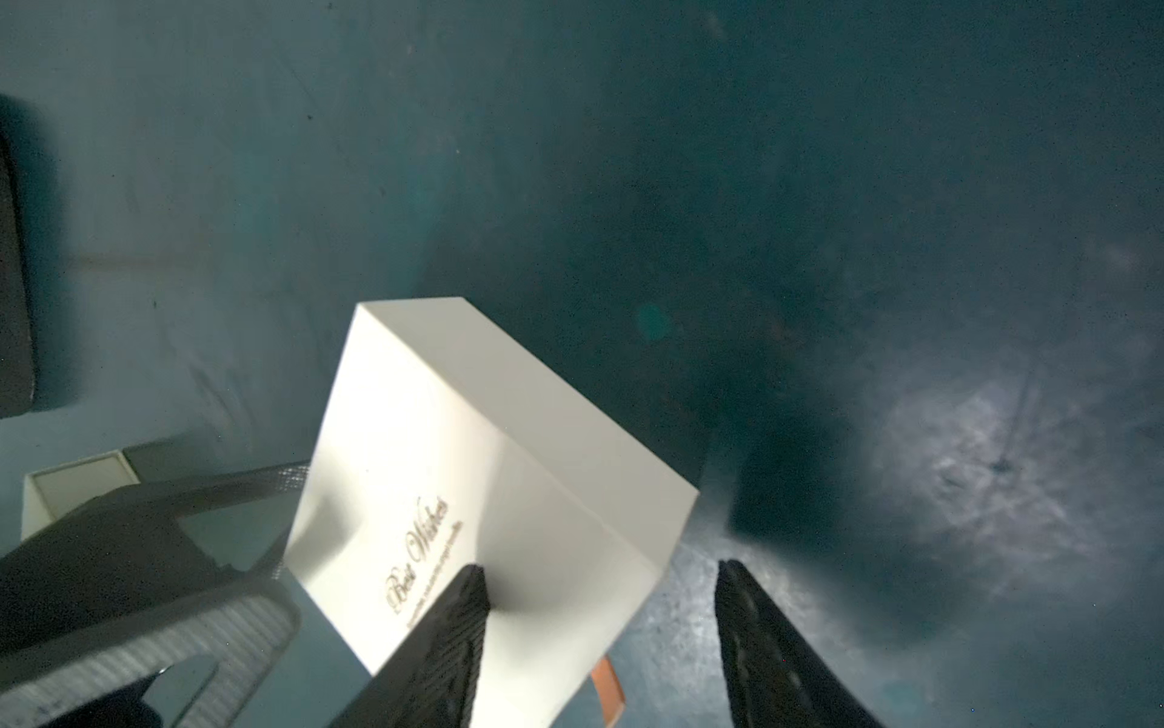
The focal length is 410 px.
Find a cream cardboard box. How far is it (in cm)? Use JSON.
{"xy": [470, 463], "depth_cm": 9.7}
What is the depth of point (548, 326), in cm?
12.6
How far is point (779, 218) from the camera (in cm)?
9.7
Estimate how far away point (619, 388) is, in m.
0.119
